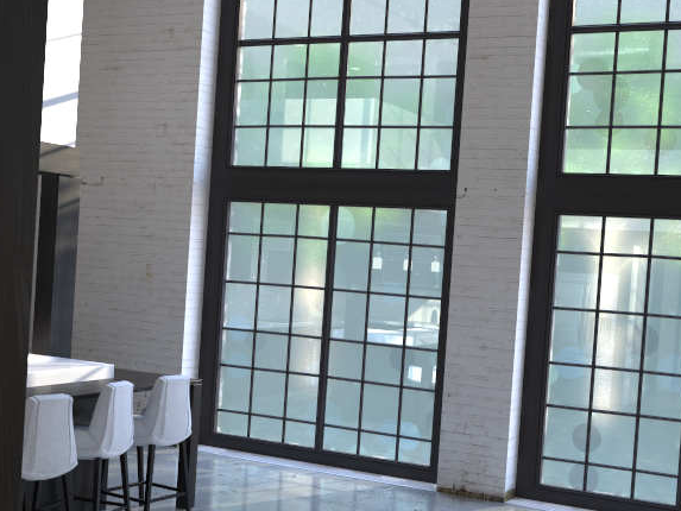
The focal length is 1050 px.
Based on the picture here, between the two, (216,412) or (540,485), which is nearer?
(540,485)

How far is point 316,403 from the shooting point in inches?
354

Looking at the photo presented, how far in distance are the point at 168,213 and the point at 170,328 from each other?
1.02m

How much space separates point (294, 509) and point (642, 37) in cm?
427

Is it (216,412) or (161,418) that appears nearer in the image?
(161,418)

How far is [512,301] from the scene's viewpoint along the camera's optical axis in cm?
788

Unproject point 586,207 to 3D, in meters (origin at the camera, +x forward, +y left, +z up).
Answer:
(7.91, -1.85, 0.36)

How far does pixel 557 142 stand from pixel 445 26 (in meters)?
1.38

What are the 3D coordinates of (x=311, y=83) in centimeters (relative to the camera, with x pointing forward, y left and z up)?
(911, 24, 147)

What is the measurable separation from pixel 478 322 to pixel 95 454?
3.21 m

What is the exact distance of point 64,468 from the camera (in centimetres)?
557

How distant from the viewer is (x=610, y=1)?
7942 millimetres

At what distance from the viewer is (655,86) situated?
776cm

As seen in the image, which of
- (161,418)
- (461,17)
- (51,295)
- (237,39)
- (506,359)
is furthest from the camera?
(237,39)

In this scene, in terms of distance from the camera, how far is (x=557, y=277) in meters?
8.05

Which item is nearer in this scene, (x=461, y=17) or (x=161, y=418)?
(x=161, y=418)

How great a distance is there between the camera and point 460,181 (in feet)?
26.6

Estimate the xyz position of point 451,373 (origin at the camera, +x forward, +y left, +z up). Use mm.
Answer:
(8092, -853, -913)

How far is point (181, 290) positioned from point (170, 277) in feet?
0.54

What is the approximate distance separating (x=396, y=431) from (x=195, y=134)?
3.11 meters

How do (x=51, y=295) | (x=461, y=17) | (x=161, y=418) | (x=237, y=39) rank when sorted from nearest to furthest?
1. (x=161, y=418)
2. (x=51, y=295)
3. (x=461, y=17)
4. (x=237, y=39)

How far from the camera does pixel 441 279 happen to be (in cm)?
850

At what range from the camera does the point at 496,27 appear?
8014mm
